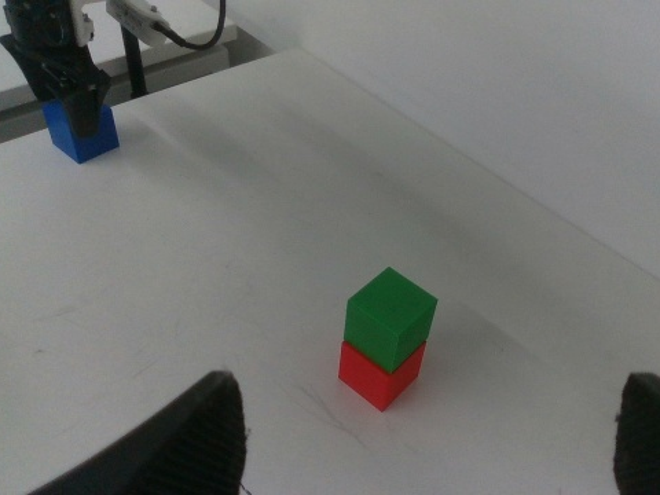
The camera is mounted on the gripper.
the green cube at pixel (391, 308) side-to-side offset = left 1.6 cm
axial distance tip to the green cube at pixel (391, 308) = 32.4 cm
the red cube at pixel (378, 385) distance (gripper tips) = 40.6 cm
